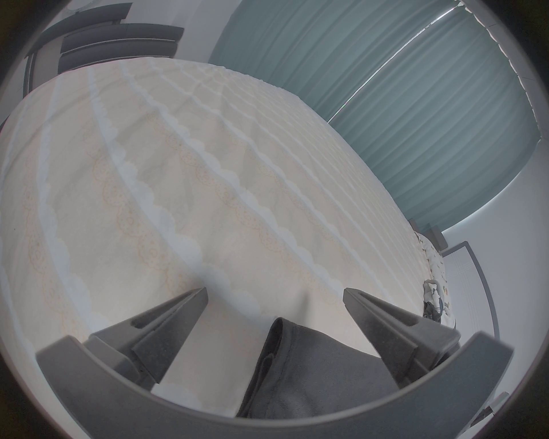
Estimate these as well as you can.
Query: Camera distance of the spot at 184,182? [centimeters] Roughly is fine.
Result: It's 12 centimetres away.
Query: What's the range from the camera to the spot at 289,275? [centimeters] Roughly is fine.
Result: About 13 centimetres from the camera.
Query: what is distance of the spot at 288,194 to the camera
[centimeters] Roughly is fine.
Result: 19 centimetres, roughly.
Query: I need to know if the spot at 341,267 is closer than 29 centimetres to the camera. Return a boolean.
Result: True
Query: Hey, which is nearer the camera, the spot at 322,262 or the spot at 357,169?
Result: The spot at 322,262 is closer.
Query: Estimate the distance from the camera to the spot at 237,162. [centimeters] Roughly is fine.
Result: The camera is 17 centimetres from the spot at 237,162.
